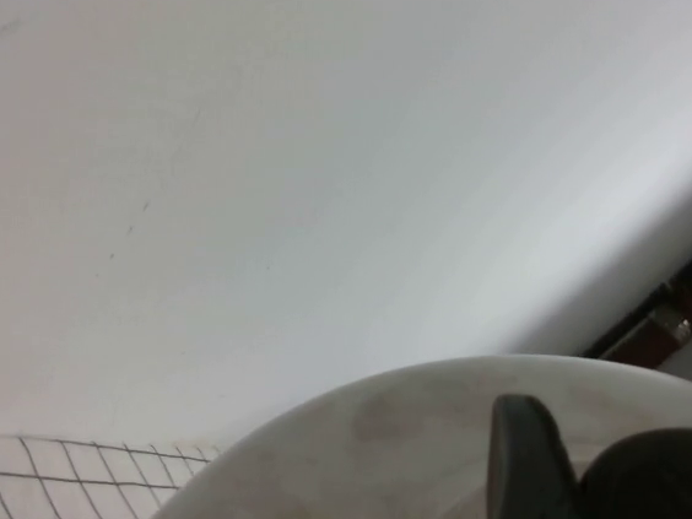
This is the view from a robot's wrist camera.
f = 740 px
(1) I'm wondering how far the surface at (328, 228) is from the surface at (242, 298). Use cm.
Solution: Approximately 8.7 cm.
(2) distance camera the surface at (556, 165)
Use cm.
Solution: The camera is 79.0 cm from the surface at (556, 165).
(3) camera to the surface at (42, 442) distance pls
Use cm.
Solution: About 55.5 cm.
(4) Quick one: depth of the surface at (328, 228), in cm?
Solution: About 58.4 cm.
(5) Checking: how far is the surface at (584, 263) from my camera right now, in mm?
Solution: Depth: 1186 mm.
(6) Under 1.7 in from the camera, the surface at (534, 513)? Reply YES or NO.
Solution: NO
